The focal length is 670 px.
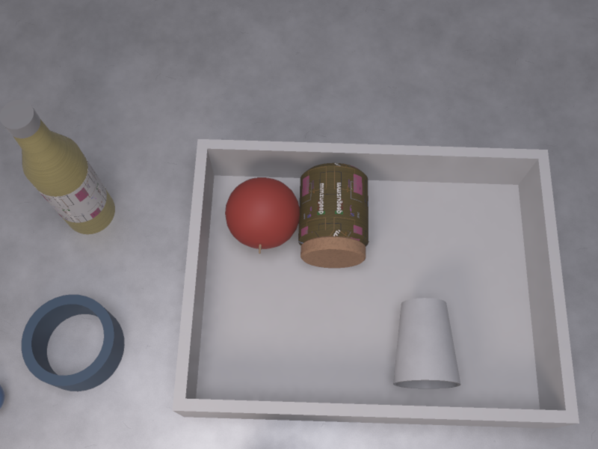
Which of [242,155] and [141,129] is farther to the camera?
[141,129]

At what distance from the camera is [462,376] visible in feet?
2.43

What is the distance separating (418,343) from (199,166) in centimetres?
30.8

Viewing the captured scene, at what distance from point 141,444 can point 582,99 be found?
689 mm

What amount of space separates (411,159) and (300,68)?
218mm

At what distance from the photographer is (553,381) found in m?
0.69

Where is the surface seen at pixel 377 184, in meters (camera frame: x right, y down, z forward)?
(0.097, -0.049, 0.821)

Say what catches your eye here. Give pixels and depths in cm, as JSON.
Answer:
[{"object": "jar", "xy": [333, 215], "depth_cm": 72.0}, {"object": "bottle", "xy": [59, 170], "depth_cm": 65.8}, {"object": "cup", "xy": [425, 346], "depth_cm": 68.5}]

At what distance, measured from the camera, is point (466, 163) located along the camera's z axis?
772mm

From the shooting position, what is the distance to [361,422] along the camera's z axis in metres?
0.72

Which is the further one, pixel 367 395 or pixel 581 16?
pixel 581 16

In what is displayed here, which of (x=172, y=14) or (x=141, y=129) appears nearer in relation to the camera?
(x=141, y=129)

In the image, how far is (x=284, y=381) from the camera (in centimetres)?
73.6

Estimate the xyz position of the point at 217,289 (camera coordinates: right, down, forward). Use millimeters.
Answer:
(-94, 75, 772)

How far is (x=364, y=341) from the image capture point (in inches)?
29.60

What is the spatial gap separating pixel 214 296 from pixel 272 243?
0.10 meters

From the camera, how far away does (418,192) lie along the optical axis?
2.683ft

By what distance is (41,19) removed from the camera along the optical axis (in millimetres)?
907
